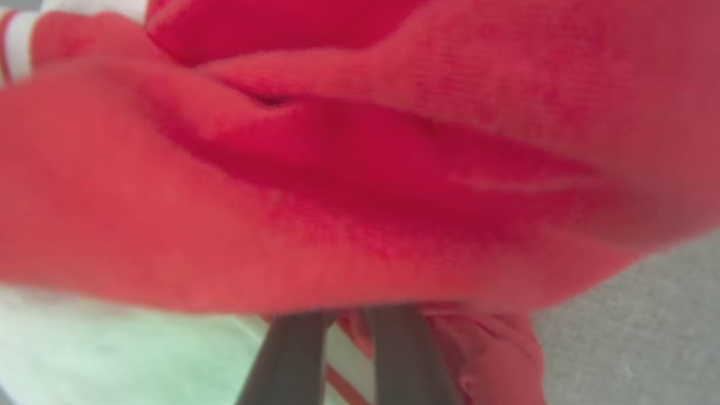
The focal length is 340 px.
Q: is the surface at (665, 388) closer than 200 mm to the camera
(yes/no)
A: yes
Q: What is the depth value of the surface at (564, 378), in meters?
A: 0.10
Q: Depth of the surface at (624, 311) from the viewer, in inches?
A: 4
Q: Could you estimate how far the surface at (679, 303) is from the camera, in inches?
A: 4
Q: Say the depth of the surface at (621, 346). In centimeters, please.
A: 10
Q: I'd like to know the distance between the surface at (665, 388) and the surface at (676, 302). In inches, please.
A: 1
